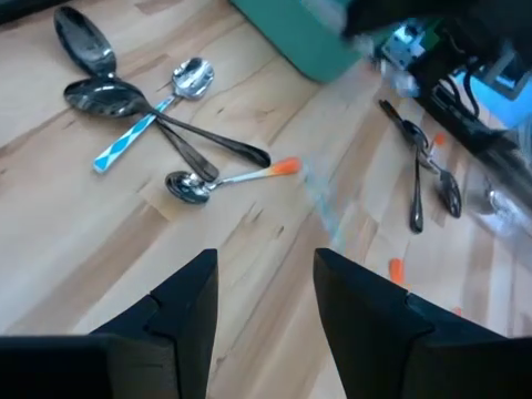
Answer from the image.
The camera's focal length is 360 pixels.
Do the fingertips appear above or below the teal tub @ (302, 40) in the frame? Below.
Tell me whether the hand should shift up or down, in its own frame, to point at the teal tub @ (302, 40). Up.
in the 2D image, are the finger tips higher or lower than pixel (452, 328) Higher.
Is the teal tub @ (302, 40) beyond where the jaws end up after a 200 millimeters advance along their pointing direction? Yep.
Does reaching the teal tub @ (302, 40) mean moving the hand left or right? Right.
